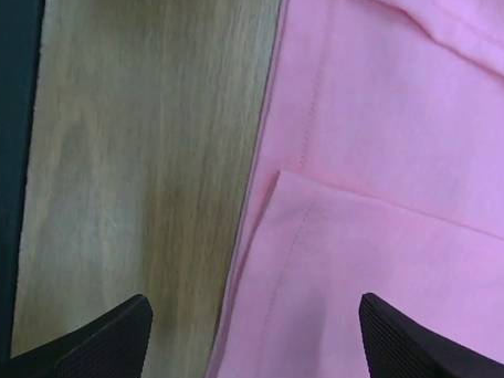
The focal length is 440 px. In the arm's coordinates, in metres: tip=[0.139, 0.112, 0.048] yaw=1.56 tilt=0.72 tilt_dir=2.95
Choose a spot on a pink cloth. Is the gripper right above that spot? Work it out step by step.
Pink cloth: pixel (437, 169)
Going straight down, the gripper lands at: (244, 281)
Gap right in the picture ≈ 0.082 m
Gap up in the picture ≈ 0.045 m
Picture right, in the arm's axes = (cos(yaw), sin(yaw)) = (cos(1.56), sin(1.56)) = (0.011, 1.000)
Picture up, in the arm's axes = (-sin(yaw), cos(yaw)) = (-1.000, 0.011)
Move = gap right × picture right + gap up × picture up = 0.082 × (0.011, 1.000) + 0.045 × (-1.000, 0.011) = (-0.044, 0.082) m
New position = tip + move = (0.139, 0.112) + (-0.044, 0.082) = (0.095, 0.194) m
Length of the move = √((-0.044)² + 0.082²) = 0.093 m
Lined up (within 0.02 m)? 0.093 ≥ 0.02, so no
